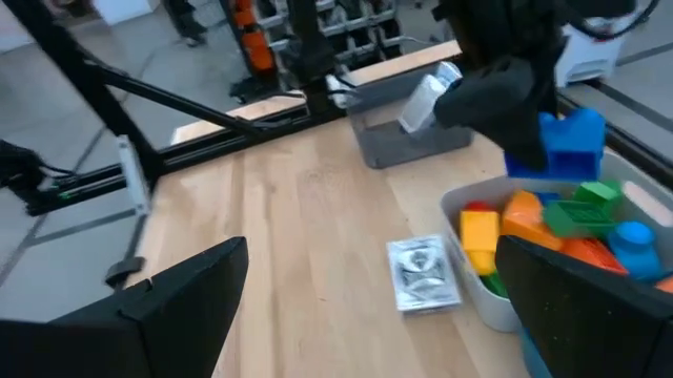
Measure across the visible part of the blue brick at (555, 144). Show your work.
Real size ≈ 4.9 cm
Endpoints: (555, 119), (555, 180)
Size in the image = 180 - 119 = 61 px
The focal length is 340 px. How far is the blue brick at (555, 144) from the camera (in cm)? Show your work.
Distance from the camera = focal length * real size / size in the image = 340 * 4.9 / 61 = 27.3 cm
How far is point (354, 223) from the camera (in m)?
0.481
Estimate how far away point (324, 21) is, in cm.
206.3
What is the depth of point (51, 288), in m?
1.750
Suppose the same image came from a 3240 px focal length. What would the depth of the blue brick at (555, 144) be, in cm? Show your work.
Distance from the camera = focal length * real size / size in the image = 3240 * 4.9 / 61 = 260.3 cm
